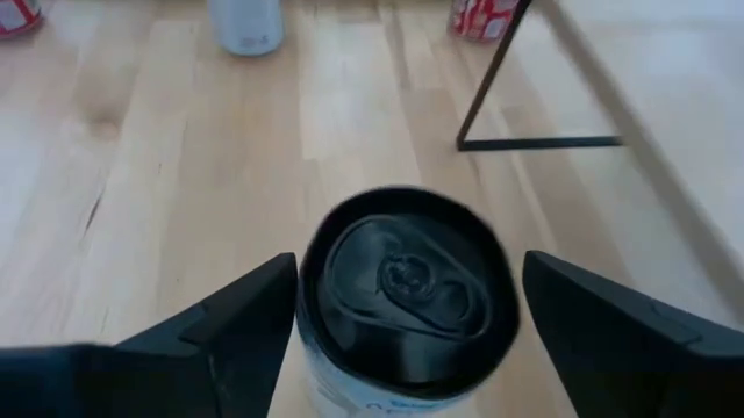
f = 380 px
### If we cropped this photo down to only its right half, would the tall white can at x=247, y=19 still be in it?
no

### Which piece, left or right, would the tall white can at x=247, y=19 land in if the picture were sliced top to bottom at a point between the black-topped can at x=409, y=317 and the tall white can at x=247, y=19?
left

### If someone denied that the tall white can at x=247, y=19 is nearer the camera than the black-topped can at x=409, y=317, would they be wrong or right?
right

